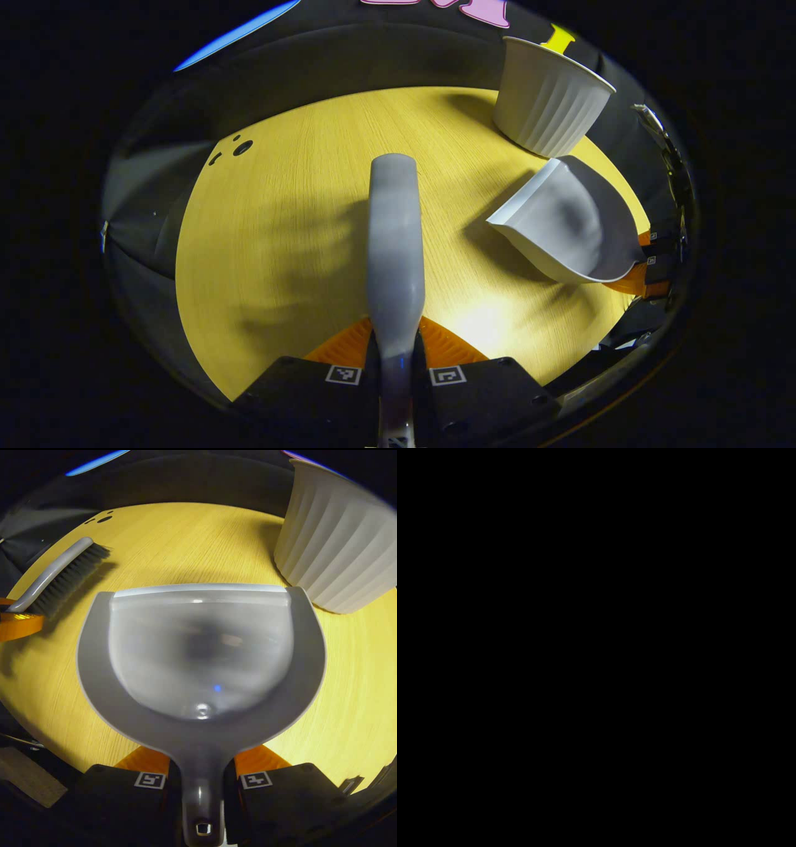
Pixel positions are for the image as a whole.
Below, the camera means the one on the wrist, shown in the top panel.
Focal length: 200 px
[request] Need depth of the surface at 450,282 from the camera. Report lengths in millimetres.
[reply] 195 millimetres
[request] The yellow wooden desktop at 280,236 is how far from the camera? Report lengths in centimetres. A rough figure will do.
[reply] 22 centimetres
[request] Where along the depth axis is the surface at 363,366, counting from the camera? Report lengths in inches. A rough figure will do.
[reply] 3 inches
